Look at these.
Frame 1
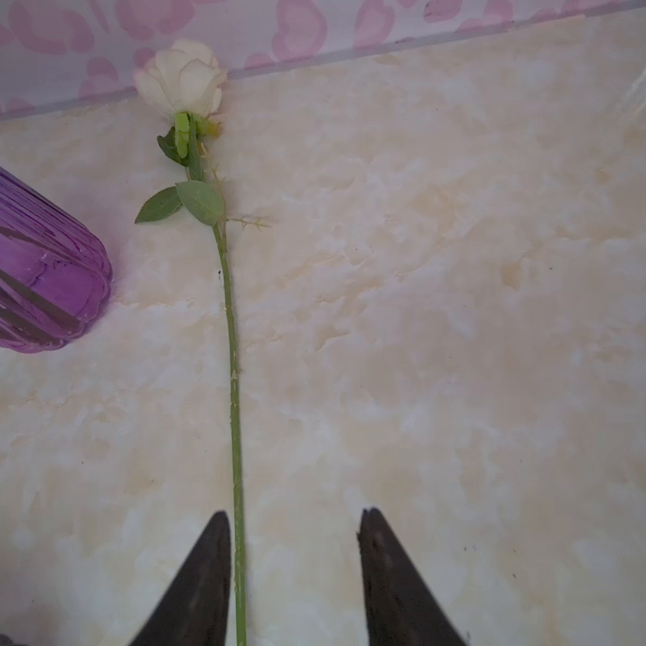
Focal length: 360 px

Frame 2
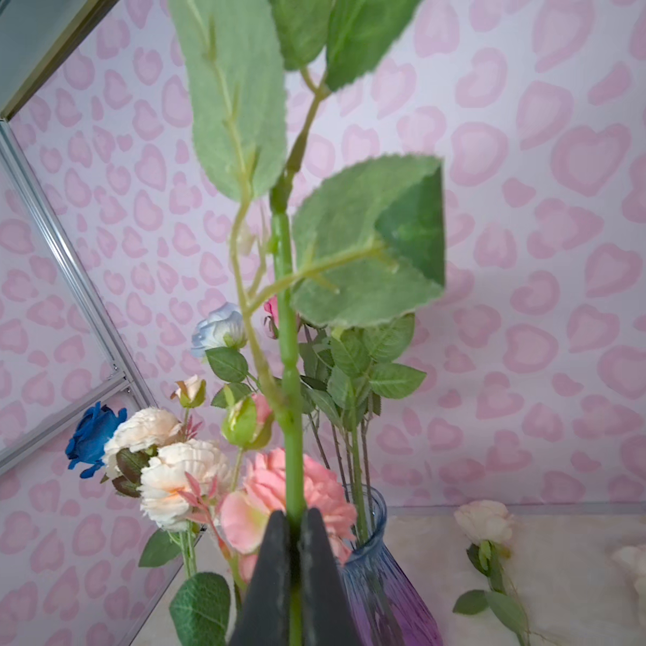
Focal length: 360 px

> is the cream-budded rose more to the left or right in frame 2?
Right
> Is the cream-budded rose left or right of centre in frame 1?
Left
